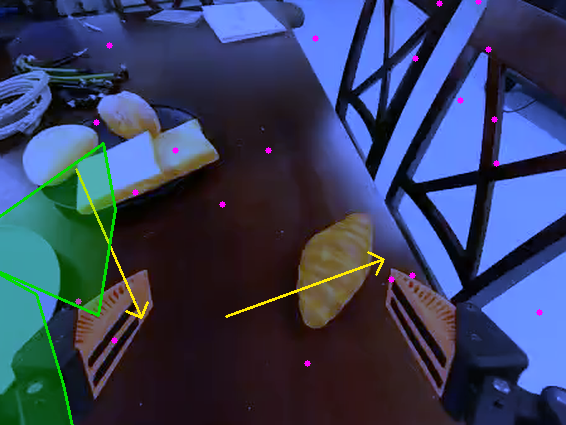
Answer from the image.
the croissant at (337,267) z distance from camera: 11 in.
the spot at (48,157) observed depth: 15 in.
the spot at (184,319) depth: 11 in.
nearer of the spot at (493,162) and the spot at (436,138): The spot at (493,162).
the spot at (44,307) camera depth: 11 in.
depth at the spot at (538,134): 69 in.
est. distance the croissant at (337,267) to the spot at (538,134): 83 in.
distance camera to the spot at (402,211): 53 in.
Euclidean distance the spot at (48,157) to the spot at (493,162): 28 in.
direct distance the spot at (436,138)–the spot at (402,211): 25 in.
